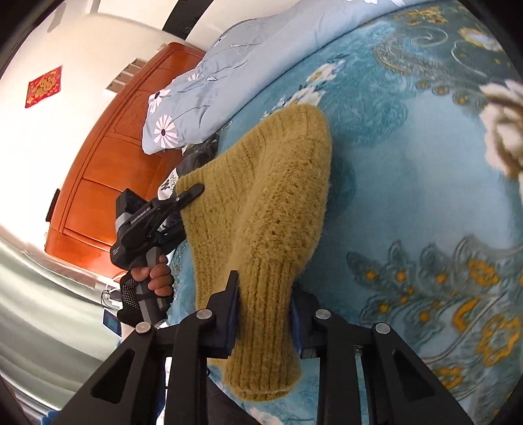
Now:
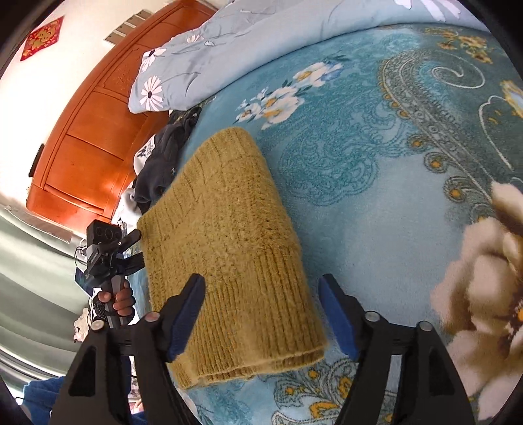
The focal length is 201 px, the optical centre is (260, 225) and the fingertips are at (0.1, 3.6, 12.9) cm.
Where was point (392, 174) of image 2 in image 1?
[416, 106]
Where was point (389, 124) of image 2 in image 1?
[398, 81]
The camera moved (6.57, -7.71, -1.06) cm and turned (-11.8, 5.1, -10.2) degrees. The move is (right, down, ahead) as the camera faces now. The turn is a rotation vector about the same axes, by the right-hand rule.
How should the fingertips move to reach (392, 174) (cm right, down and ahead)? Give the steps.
In image 1: (416, 106)
Lens distortion: too large to triangulate
Depth: about 13.0 cm
Right of the camera: about 10.4 cm
Down from the camera: about -4.0 cm
From the fingertips = (right, down, depth) - fingertips = (10.4, -4.0, 13.0) - (0.1, 3.6, 12.9) = (10.3, -7.6, 0.1) cm
Between the fingers? no
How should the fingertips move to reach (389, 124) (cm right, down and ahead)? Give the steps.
In image 1: (398, 81)
Lens distortion: too large to triangulate
Depth: about 14.1 cm
Right of the camera: about 12.0 cm
Down from the camera: about -9.4 cm
From the fingertips = (right, down, depth) - fingertips = (12.0, -9.4, 14.1) - (0.1, 3.6, 12.9) = (11.9, -13.0, 1.2) cm
Between the fingers? no
